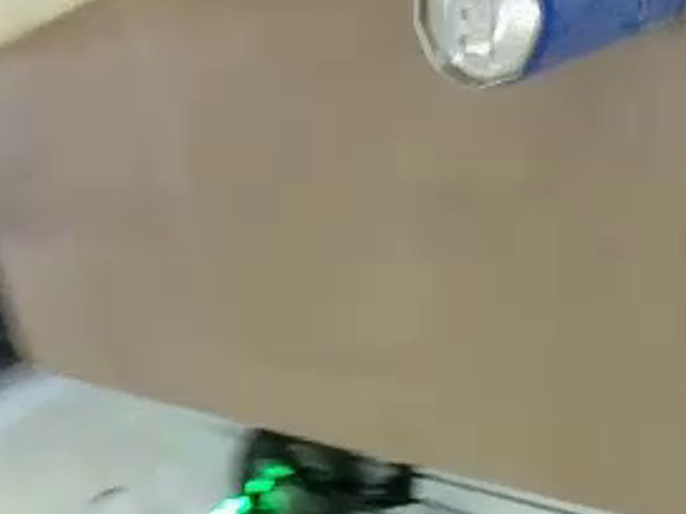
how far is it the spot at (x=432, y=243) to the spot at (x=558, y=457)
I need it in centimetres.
14.0

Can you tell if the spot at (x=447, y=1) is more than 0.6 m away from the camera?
nope

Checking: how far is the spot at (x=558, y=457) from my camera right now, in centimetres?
49.9

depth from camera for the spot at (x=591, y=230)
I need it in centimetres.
43.5

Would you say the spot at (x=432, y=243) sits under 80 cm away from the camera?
yep

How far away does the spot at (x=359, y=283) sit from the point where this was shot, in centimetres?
56.3

